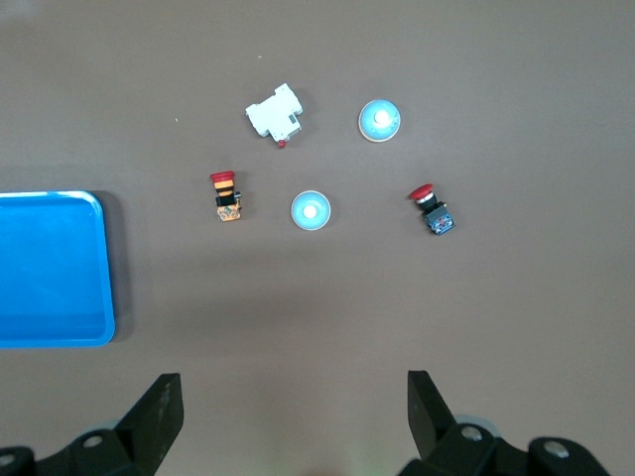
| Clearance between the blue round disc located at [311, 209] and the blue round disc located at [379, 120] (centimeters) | 11.1 |
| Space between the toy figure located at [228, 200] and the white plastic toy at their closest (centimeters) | 7.4 |
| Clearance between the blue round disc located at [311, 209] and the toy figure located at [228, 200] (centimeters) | 8.0 |
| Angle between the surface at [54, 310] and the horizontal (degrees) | 0 |
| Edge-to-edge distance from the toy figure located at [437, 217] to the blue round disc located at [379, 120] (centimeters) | 8.8 |
